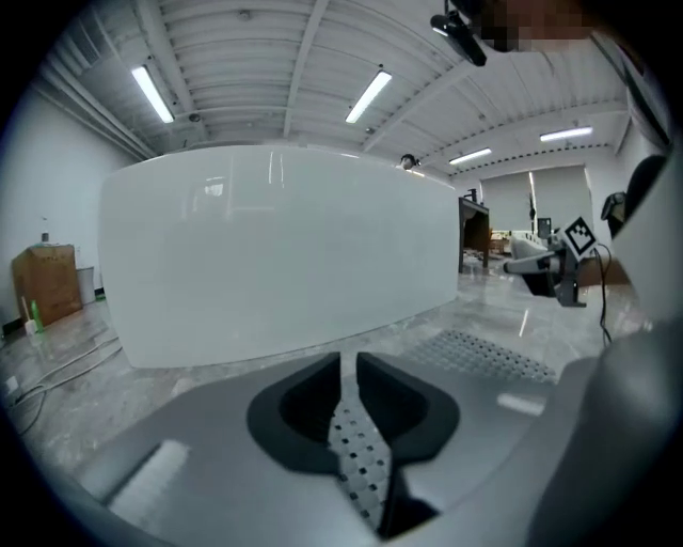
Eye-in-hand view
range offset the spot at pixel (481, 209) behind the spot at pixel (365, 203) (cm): 101.4
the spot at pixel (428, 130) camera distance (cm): 259.7
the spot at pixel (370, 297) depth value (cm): 48.9
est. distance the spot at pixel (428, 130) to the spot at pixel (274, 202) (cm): 414.7
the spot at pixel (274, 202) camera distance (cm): 34.2
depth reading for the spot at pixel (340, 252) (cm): 42.8
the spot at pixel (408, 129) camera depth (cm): 265.2
